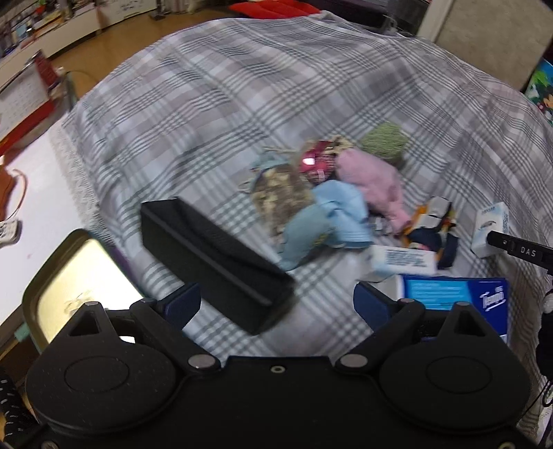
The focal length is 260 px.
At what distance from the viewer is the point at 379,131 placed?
29.7cm

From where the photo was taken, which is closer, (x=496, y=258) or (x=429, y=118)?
(x=496, y=258)

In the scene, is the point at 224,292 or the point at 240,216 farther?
the point at 240,216

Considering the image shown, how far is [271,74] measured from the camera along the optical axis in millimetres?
384

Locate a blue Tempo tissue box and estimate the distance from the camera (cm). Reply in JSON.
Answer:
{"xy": [456, 294], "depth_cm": 19.6}

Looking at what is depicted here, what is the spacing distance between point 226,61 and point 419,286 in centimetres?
46.0

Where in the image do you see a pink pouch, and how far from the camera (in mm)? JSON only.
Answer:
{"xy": [372, 183], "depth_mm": 254}

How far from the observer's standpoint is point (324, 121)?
37.6 centimetres

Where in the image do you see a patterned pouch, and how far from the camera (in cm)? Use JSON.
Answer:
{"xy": [280, 197], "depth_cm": 24.9}

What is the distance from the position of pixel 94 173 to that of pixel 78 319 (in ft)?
1.185

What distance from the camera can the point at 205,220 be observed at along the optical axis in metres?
0.269

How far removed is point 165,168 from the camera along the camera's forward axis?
31.0cm

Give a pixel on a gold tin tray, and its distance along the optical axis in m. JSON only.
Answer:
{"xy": [66, 283], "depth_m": 0.295}

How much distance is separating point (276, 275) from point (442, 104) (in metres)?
0.528

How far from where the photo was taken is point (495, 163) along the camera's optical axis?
0.411 m

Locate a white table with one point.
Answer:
(31, 207)

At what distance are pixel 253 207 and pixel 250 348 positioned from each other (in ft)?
0.517

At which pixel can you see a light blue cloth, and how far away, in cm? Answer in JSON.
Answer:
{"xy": [340, 214], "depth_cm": 24.1}

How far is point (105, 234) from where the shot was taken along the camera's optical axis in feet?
1.089

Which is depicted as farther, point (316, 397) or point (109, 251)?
point (109, 251)

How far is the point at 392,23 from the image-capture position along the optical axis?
82.8 centimetres

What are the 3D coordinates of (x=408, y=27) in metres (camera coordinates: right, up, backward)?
(0.576, 0.885, -0.785)

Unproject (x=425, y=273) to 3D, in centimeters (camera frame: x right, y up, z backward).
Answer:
(14.1, -4.6, -21.7)
